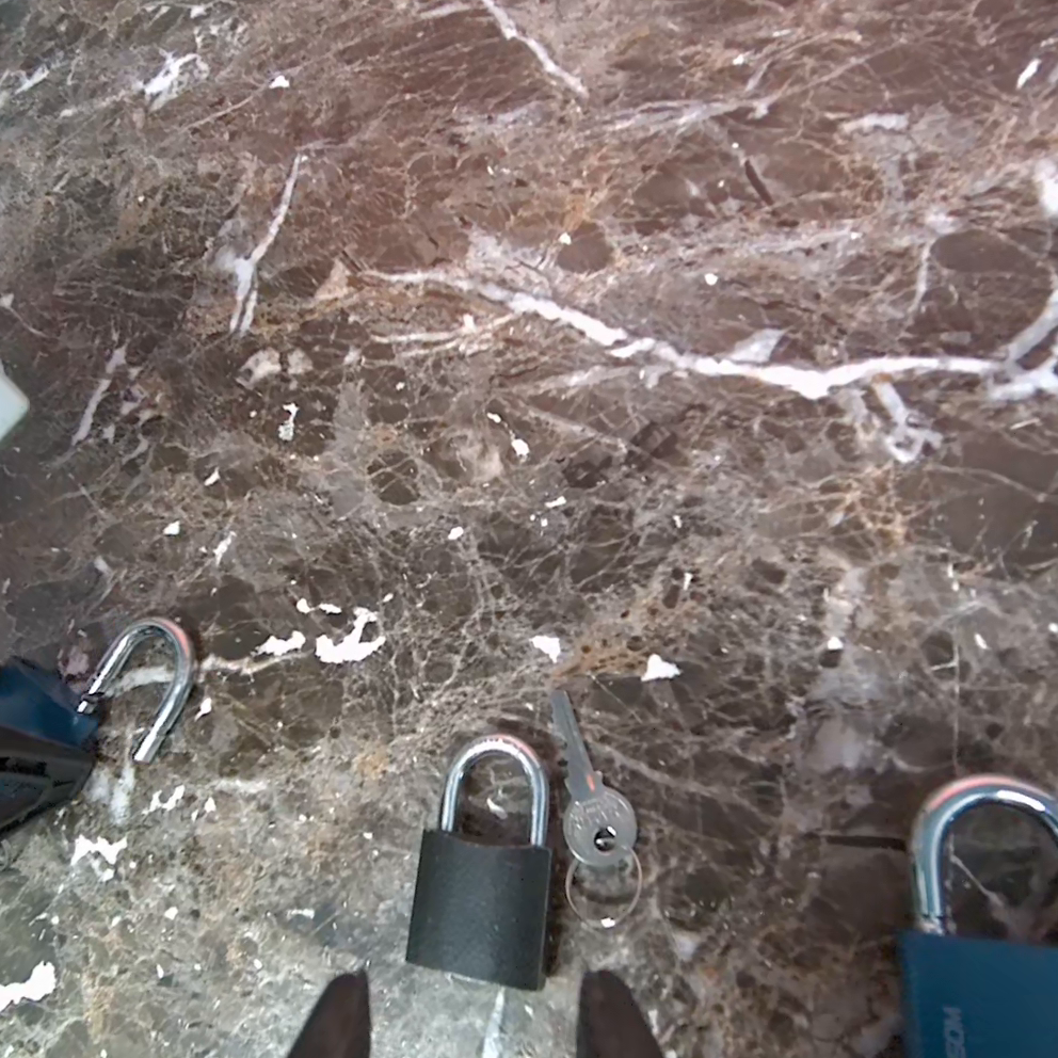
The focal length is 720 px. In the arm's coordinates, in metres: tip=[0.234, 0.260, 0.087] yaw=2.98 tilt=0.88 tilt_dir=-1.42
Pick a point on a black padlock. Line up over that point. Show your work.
Black padlock: pixel (480, 900)
Going straight down, the gripper lands at: (575, 958)
Offset right in the picture ~ -0.018 m
Offset up in the picture ~ 0.012 m
Picture right, in the arm's axes = (cos(yaw), sin(yaw)) = (cos(2.98), sin(2.98)) = (-0.987, 0.161)
Picture up, in the arm's axes = (-sin(yaw), cos(yaw)) = (-0.161, -0.987)
Move = offset right * picture right + offset up * picture up = -0.018 * (-0.987, 0.161) + 0.012 * (-0.161, -0.987) = (0.016, -0.015) m
Goal = tip + move = (0.234, 0.260) + (0.016, -0.015) = (0.250, 0.245) m
Length of the move = sqrt(0.016**2 + (-0.015)**2) = 0.022 m
Lined up already (within 0.02 m)? 0.022 >= 0.02, so no
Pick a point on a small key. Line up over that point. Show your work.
Small key: pixel (597, 818)
Going straight down, the gripper lands at: (575, 958)
Offset right in the picture ~ 0.007 m
Offset up in the picture ~ 0.029 m
Picture right, in the arm's axes = (cos(yaw), sin(yaw)) = (cos(2.98), sin(2.98)) = (-0.987, 0.161)
Picture up, in the arm's axes = (-sin(yaw), cos(yaw)) = (-0.161, -0.987)
Move = offset right * picture right + offset up * picture up = 0.007 * (-0.987, 0.161) + 0.029 * (-0.161, -0.987) = (-0.012, -0.027) m
Goal = tip + move = (0.234, 0.260) + (-0.012, -0.027) = (0.222, 0.233) m
Length of the move = sqrt((-0.012)**2 + (-0.027)**2) = 0.030 m
Lined up already (within 0.02 m)? 0.030 >= 0.02, so no
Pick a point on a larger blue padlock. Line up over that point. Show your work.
Larger blue padlock: pixel (1040, 1055)
Going straight down, the gripper lands at: (575, 958)
Offset right in the picture ~ 0.082 m
Offset up in the picture ~ -0.011 m
Picture right, in the arm's axes = (cos(yaw), sin(yaw)) = (cos(2.98), sin(2.98)) = (-0.987, 0.161)
Picture up, in the arm's axes = (-sin(yaw), cos(yaw)) = (-0.161, -0.987)
Move = offset right * picture right + offset up * picture up = 0.082 * (-0.987, 0.161) + (-0.011) * (-0.161, -0.987) = (-0.079, 0.024) m
Goal = tip + move = (0.234, 0.260) + (-0.079, 0.024) = (0.155, 0.284) m
Length of the move = sqrt((-0.079)**2 + 0.024**2) = 0.083 m
Lined up already (within 0.02 m)? 0.083 >= 0.02, so no
